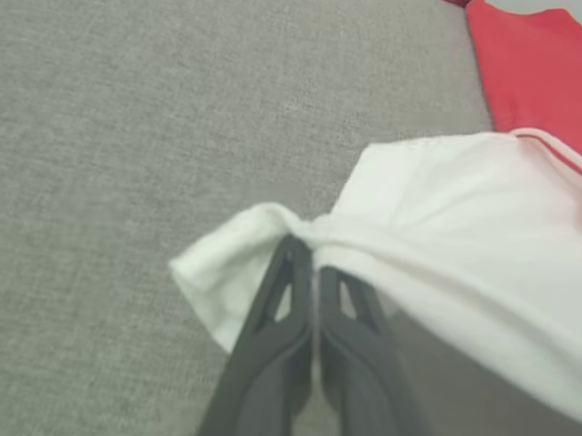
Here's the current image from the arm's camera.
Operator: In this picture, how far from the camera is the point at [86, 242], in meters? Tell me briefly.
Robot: It's roughly 0.169 m from the lens.
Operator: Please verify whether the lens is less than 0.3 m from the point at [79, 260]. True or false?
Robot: True.
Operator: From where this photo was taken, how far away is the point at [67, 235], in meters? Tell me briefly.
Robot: I'd say 0.169 m.
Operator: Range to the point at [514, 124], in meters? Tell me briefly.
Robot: The depth is 0.252 m.
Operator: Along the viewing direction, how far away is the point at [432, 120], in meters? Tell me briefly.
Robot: It's about 0.245 m away.
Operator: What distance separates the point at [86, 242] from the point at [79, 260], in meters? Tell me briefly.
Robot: They're about 0.006 m apart.
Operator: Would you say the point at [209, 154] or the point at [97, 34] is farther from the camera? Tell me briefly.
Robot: The point at [97, 34], I'd say.
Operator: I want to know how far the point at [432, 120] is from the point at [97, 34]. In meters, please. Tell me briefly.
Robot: About 0.151 m, straight-line.
